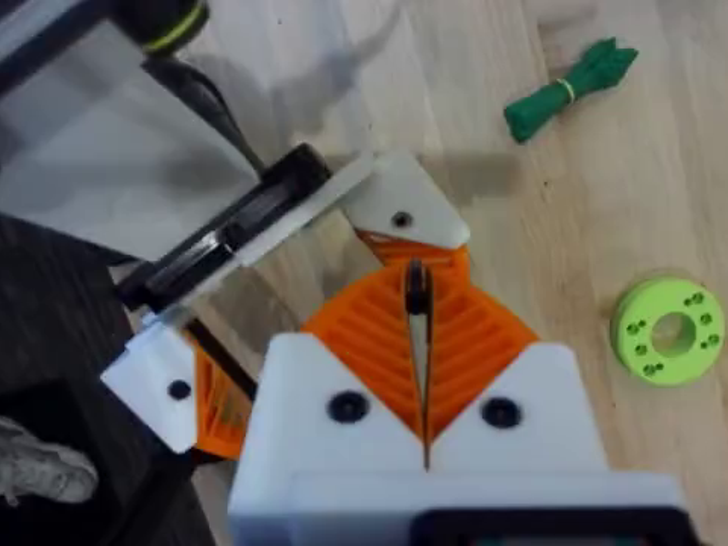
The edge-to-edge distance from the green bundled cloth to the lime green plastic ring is 14.6 cm.
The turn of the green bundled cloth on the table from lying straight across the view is 36°.
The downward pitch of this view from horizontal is 79°.
